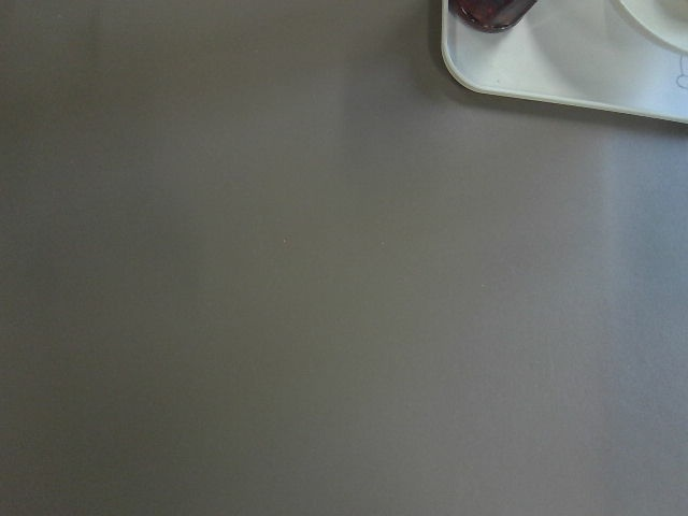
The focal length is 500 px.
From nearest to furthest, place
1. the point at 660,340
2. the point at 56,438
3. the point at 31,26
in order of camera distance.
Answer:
the point at 56,438 → the point at 31,26 → the point at 660,340

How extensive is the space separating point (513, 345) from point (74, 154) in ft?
1.070

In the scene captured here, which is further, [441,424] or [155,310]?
[441,424]

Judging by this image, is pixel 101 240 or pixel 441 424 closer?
pixel 101 240

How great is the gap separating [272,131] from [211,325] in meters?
0.139

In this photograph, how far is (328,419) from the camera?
0.331 meters

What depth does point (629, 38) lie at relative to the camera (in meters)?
0.419

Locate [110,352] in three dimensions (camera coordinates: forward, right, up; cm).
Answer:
(31.0, -14.5, -5.7)

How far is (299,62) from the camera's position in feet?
1.177

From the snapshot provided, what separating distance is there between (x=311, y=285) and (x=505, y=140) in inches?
7.39

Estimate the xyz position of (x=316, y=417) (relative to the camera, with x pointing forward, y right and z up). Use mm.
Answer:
(329, -18, -103)

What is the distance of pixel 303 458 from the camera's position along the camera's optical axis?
1.064ft

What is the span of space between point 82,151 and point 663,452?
46.8 centimetres

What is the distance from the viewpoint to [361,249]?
0.350 metres

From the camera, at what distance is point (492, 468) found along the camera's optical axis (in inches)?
13.73

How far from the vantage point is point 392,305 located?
0.350 metres

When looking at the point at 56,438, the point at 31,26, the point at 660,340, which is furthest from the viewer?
the point at 660,340

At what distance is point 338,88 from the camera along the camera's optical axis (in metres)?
0.362

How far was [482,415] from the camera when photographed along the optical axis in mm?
352

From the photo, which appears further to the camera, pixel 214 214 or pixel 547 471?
pixel 547 471

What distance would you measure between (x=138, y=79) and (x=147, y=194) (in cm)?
7.9

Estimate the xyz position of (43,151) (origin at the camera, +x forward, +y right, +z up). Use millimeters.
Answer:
(317, -192, 70)

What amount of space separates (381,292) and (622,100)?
261mm
